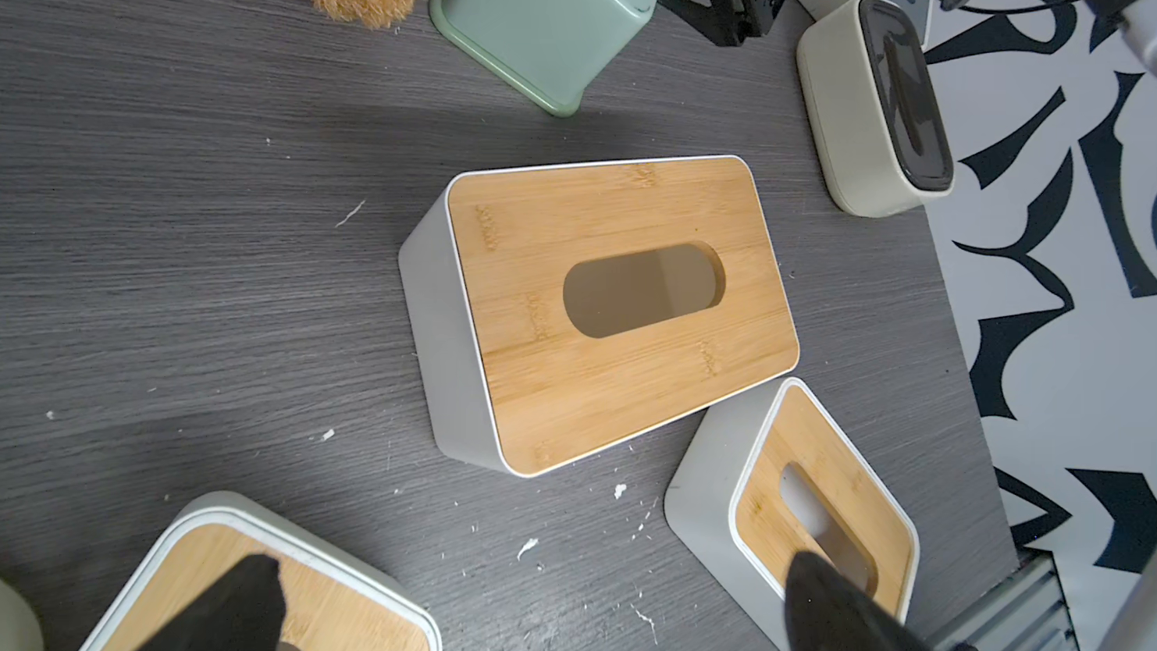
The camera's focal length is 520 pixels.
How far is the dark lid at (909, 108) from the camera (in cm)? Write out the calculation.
Real span ≈ 18.9 cm
Edges: (880, 0), (932, 190)
Span in pixels = √((932 − 880)² + (190 − 0)²) = 197 px
Depth = focal length × real span / span in pixels = 520 × 18.9 / 197 = 49.9 cm
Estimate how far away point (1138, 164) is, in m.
0.54
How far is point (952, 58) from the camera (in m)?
0.67
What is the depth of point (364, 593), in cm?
20.9
